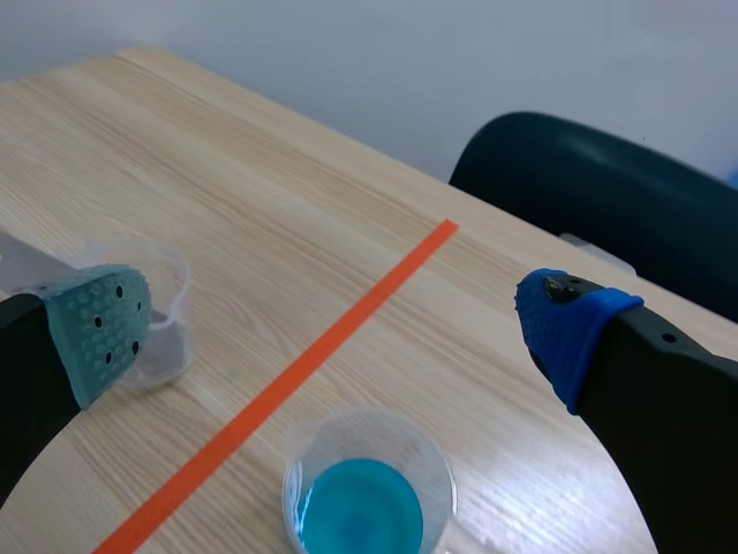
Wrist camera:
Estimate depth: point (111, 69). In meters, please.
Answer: 0.711 meters.
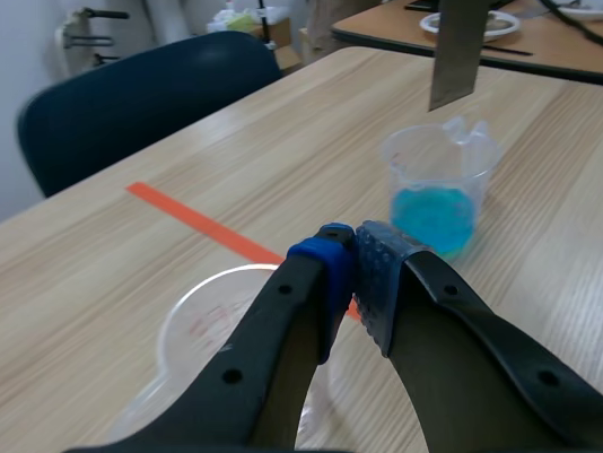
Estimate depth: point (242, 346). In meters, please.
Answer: 0.065 meters.
